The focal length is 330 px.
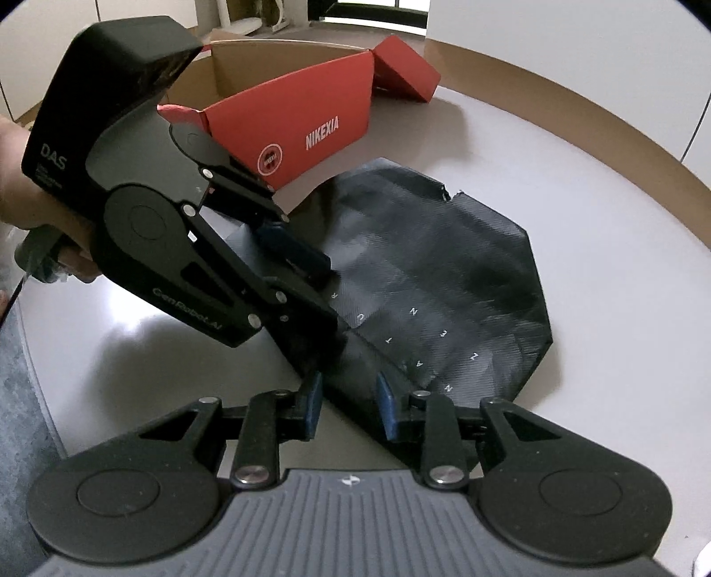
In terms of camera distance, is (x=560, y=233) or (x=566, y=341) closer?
(x=566, y=341)

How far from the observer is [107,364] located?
18.3 cm

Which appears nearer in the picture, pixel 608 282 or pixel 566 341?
pixel 566 341

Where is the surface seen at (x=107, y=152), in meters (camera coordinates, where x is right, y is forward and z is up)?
(-0.096, 0.094, 0.055)

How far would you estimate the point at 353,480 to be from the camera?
53mm

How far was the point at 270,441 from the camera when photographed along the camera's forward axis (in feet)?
0.22

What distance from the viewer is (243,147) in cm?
22.2

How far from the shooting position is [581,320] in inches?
8.53

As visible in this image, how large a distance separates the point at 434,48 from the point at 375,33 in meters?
0.57

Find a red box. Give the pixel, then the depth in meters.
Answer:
(307, 119), 0.259 meters

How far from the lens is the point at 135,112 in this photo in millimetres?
105

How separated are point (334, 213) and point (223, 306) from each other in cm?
15.2

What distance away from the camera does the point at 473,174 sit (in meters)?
0.32

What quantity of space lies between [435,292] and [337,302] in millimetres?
64

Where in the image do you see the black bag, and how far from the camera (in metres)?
(444, 266), 0.208 metres

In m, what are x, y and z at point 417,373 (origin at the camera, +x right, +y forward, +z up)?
(0.040, 0.184, -0.049)

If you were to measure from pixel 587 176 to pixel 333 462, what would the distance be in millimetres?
470

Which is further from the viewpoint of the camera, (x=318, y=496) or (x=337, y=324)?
(x=337, y=324)

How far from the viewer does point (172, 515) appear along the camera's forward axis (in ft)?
0.13
